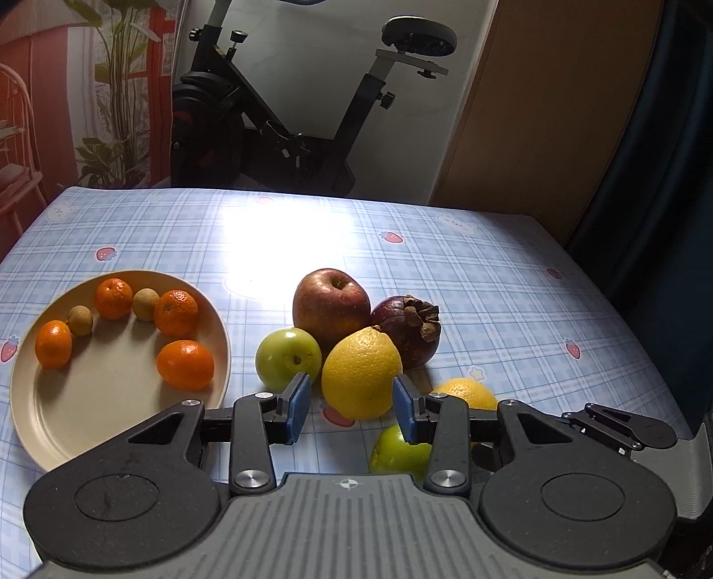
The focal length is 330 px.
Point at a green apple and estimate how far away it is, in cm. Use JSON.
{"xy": [285, 352], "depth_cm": 21.6}
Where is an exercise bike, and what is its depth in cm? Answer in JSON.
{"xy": [214, 147], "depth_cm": 99.9}
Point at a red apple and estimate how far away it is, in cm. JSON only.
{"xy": [330, 306], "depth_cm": 23.9}
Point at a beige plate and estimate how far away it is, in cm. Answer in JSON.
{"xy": [102, 374], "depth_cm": 20.4}
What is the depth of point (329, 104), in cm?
110.3
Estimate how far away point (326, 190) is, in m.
1.019
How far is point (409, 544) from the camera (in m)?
0.044
